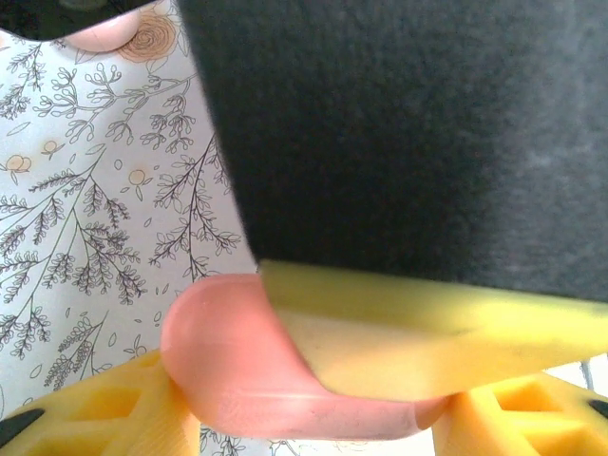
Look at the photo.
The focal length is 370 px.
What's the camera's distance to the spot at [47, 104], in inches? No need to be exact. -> I'd estimate 9 inches.
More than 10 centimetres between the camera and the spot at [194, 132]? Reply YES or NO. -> YES
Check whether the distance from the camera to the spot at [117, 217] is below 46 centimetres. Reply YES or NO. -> YES
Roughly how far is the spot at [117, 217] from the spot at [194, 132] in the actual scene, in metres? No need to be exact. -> Approximately 0.06 metres.
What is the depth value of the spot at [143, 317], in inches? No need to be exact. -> 7 inches from the camera.
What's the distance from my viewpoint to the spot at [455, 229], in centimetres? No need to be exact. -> I'd say 3 centimetres.
